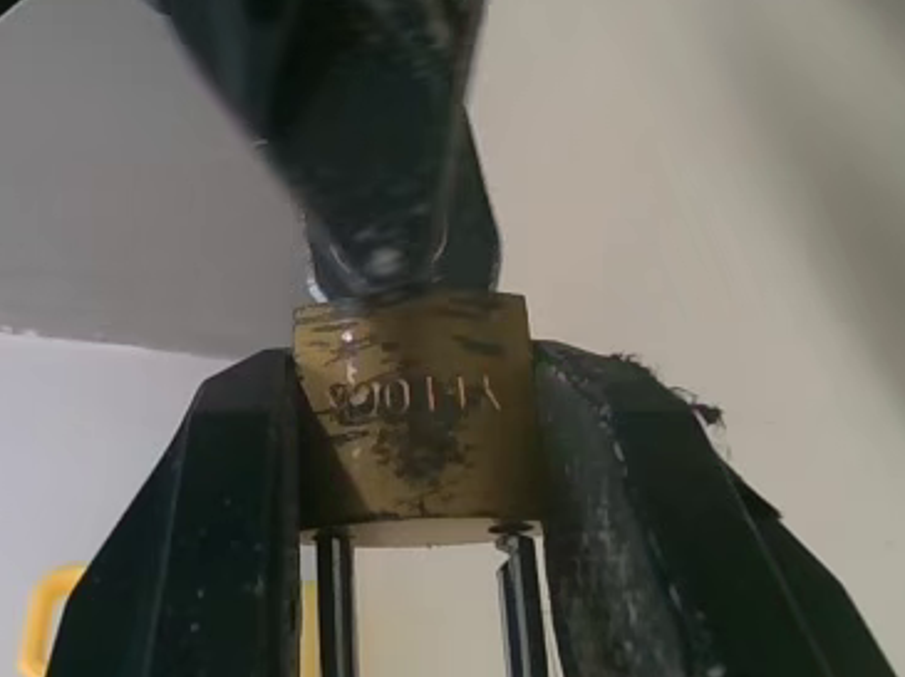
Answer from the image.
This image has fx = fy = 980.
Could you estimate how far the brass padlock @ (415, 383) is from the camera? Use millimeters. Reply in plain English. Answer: From the lens, the brass padlock @ (415, 383) is about 91mm away.
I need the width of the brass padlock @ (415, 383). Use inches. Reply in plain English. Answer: Side to side, the width of the brass padlock @ (415, 383) is about 0.8in.
